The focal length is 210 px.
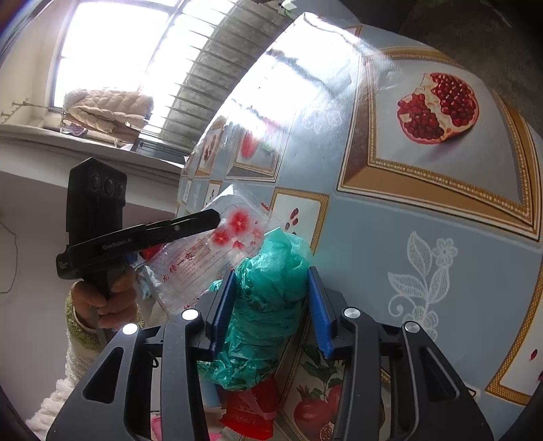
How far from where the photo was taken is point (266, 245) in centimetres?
12.4

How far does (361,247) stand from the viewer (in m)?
0.11

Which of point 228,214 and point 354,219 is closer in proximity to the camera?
point 354,219

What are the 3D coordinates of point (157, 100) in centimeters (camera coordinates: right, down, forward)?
(-123.3, -137.5, 178.0)

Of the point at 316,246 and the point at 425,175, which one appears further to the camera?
the point at 316,246

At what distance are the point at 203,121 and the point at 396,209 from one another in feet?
8.42

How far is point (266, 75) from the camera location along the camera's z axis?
10.53 inches

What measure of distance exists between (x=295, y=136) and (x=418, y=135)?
11.7cm

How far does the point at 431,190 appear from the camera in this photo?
0.08 m

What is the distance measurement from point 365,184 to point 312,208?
0.147 ft

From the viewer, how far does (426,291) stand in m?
0.08

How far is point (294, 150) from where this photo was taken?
0.591 ft

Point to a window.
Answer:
(112,51)

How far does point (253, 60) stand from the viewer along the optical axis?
167.5 cm

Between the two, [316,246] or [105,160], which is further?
[105,160]

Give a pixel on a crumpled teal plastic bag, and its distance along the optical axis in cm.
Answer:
[268,305], 10.5 cm

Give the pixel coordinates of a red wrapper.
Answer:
(251,410)

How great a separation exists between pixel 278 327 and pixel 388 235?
0.08 meters

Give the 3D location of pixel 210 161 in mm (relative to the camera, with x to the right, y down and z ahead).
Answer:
(-113, -122, 382)

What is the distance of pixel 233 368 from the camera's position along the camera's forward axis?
0.330 feet
